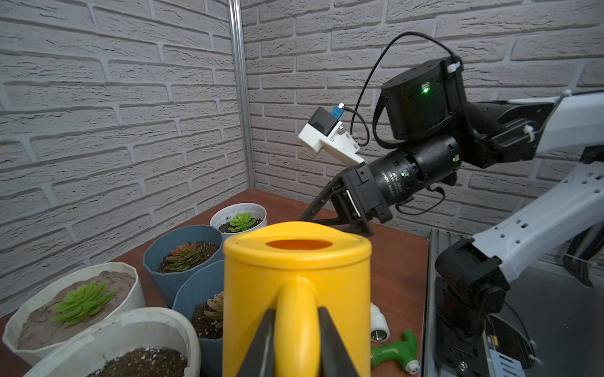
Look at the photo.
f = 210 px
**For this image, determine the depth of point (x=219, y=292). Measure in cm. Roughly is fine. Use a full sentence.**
Seen from the camera, point (x=219, y=292) lies at a depth of 37 cm.

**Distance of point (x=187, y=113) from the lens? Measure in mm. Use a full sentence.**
The camera is separated from point (x=187, y=113) by 688 mm.

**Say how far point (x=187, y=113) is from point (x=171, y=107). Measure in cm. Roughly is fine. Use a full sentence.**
Between point (x=187, y=113) and point (x=171, y=107), the distance is 5 cm.

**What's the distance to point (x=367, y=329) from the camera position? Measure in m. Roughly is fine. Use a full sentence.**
Point (x=367, y=329) appears at a camera distance of 0.10 m.

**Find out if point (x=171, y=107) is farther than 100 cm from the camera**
no

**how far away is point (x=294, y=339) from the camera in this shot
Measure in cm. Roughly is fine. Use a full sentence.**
The camera is separated from point (x=294, y=339) by 6 cm.

